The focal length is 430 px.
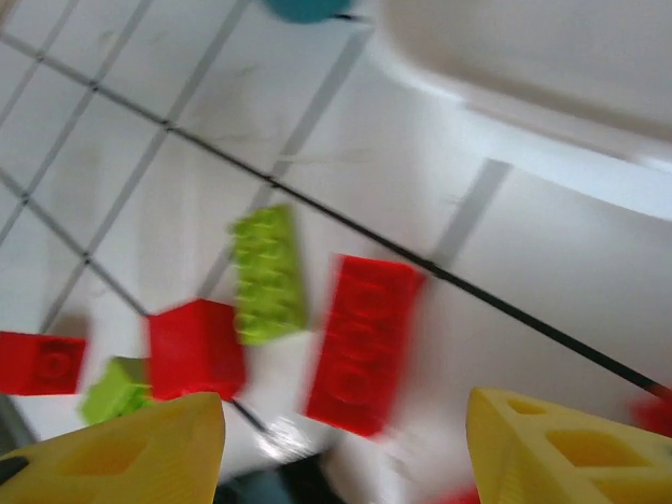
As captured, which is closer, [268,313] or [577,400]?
[577,400]

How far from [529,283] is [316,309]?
8.9 centimetres

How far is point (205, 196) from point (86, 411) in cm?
12.3

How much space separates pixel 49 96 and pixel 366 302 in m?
0.34

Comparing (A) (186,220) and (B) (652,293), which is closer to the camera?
(B) (652,293)

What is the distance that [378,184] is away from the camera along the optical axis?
0.20 metres

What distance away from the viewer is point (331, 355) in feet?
0.53

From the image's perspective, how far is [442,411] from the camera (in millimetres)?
161

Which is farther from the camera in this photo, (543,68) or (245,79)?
(245,79)

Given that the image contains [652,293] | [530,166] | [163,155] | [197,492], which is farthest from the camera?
[163,155]

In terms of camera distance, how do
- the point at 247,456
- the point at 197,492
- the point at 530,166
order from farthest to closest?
the point at 247,456
the point at 530,166
the point at 197,492

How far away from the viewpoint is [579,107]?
168 millimetres

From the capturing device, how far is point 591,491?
0.177 feet

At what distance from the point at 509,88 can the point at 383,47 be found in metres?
0.07

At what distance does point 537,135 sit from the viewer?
0.11 meters

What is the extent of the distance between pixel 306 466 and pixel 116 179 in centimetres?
22.0

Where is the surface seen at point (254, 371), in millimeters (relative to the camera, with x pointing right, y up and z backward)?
(-38, -56, -198)

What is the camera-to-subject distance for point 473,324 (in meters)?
0.17

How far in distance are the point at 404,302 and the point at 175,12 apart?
0.908 feet

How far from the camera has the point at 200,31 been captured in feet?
0.93

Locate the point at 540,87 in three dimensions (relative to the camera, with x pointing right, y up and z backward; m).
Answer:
(0.085, 0.068, -0.176)

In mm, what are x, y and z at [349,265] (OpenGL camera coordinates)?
(5, -5, -170)

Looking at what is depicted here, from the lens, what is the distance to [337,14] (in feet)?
0.75
